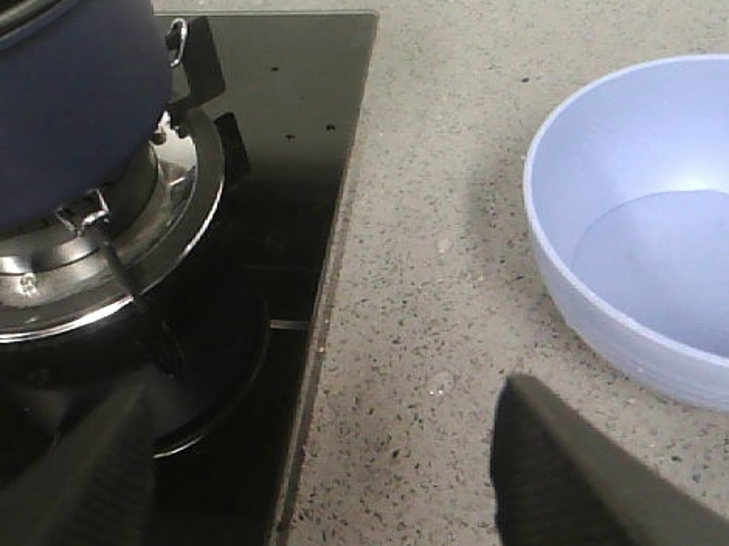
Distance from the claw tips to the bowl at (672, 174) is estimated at 0.278 m.
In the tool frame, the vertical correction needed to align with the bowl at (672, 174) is 0.026 m down.
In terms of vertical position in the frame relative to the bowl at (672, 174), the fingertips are further down.
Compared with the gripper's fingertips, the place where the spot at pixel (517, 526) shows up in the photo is lower.
